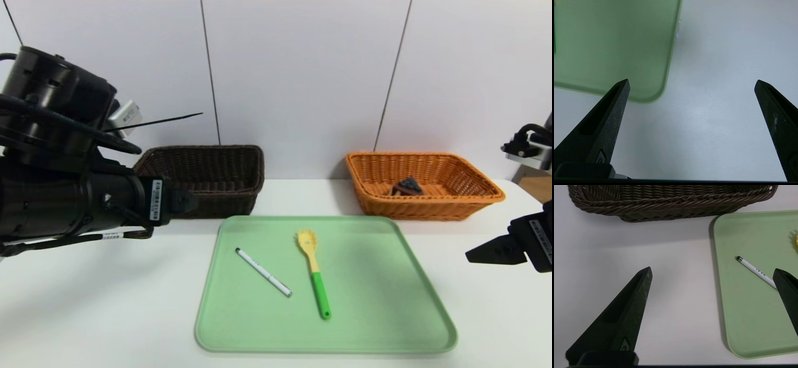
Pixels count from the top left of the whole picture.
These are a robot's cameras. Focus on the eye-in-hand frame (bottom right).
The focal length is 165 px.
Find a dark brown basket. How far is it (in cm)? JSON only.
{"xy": [669, 202], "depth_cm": 22.3}
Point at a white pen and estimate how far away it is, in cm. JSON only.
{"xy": [756, 271], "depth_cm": 30.6}
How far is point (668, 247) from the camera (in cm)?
31.3
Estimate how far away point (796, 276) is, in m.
0.316
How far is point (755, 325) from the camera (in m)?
0.293
